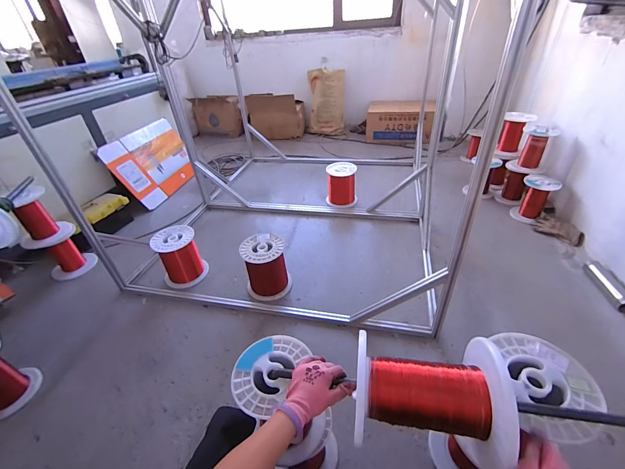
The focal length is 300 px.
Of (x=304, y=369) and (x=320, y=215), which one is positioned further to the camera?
(x=320, y=215)

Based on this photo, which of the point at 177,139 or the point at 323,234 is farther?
the point at 177,139

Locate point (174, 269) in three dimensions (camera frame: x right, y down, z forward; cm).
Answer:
(-65.6, 16.8, 140.4)

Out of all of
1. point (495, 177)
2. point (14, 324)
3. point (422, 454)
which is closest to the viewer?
point (422, 454)

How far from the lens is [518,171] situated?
1695mm

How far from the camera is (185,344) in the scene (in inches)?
46.17

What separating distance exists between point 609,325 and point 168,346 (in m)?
1.64

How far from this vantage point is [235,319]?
126.4 cm

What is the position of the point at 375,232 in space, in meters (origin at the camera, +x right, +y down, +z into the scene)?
(0.353, -0.012, 1.669)

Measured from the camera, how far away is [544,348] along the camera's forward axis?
596 mm

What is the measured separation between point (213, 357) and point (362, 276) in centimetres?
74.2

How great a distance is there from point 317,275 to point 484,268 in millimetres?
817

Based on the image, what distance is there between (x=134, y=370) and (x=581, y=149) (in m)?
2.21

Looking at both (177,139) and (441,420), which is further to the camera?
(177,139)

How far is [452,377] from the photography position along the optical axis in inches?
20.08

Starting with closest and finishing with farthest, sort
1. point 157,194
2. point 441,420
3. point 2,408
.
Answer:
point 441,420 < point 2,408 < point 157,194

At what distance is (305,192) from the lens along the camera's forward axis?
212.7 cm

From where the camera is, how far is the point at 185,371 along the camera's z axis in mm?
1087

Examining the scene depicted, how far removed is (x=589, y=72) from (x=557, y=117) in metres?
0.24

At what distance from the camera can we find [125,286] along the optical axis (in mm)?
1442

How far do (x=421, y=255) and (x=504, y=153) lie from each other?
2.832 ft

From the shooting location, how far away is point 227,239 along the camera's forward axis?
172.2cm

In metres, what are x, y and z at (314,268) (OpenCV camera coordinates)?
(0.008, 0.173, 1.486)
